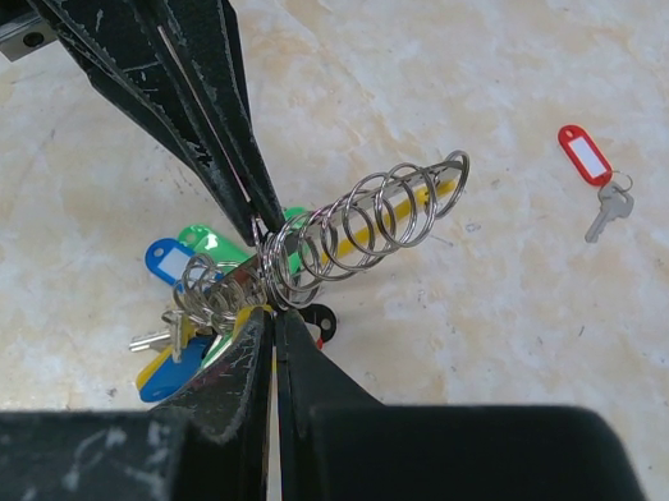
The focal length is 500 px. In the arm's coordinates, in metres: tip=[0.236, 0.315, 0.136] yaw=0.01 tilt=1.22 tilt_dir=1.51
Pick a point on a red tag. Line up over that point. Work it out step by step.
Red tag: at (582, 151)
Spot straight below the gripper: (236, 369)
Gap right in the image ≈ 0.232 m
Gap up in the image ≈ 0.152 m
Image right, in the arm's axes = (cos(yaw), sin(yaw)) = (cos(0.01), sin(0.01)) = (1.000, 0.010)
Image up, in the arm's axes = (-sin(yaw), cos(yaw)) = (-0.010, 1.000)
Move = gap right · image right + gap up · image up = 0.232 · (1.000, 0.010) + 0.152 · (-0.010, 1.000) = (0.230, 0.154) m
New position = tip + move = (0.236, 0.315) + (0.230, 0.154) = (0.466, 0.469) m
Distance to move = √(0.230² + 0.154²) = 0.277 m
Lined up already (within 0.02 m)? 0.277 ≥ 0.02, so no
